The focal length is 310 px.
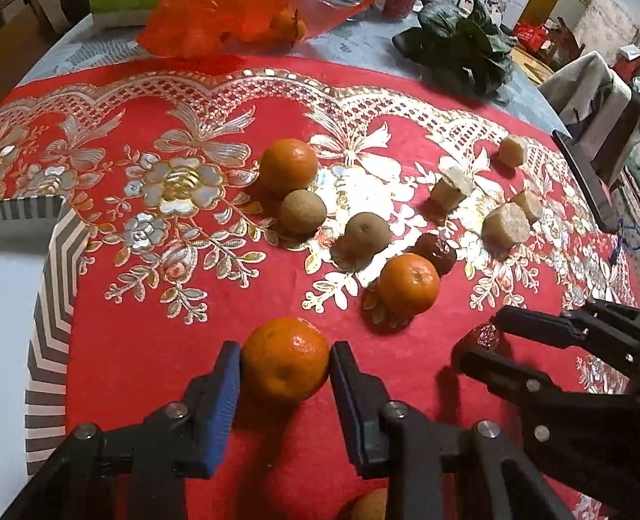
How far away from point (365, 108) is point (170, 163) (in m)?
0.163

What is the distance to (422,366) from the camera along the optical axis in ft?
0.517

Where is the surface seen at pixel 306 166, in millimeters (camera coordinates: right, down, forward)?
(-7, -51, 164)

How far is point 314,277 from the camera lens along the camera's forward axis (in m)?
0.166

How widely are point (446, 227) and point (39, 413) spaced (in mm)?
255

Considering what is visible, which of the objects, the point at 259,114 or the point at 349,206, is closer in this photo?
the point at 349,206

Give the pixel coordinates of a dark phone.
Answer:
(586,182)

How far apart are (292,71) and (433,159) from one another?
0.475 ft

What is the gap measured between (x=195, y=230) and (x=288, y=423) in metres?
0.113

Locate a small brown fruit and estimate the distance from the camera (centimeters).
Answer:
[368,512], 10.4 centimeters

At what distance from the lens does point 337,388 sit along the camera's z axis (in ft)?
0.334

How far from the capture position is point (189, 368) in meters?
0.132

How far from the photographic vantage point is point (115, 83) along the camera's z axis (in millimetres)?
204

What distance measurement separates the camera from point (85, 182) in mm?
160

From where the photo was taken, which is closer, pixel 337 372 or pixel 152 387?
pixel 337 372

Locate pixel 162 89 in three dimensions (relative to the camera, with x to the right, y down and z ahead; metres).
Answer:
(-0.126, -0.144, 0.207)

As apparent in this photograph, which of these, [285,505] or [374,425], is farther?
[285,505]

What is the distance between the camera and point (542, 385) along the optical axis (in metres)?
0.106

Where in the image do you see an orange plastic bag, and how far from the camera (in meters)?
(238, 4), 0.192 meters

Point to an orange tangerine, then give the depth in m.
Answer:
[285,358], 0.104 m

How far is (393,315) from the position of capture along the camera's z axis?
0.545 ft
